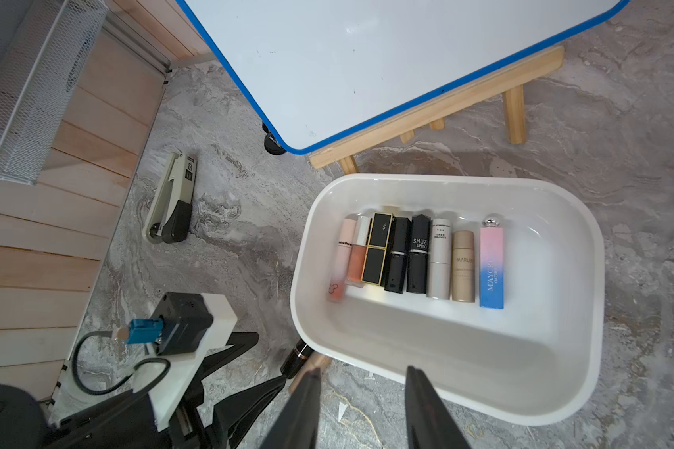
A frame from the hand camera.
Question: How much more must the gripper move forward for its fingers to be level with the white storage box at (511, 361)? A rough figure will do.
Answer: 4 inches.

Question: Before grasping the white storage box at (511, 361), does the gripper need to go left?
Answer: No.

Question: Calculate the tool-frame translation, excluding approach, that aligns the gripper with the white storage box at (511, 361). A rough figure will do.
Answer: 5 inches right, 4 inches down.

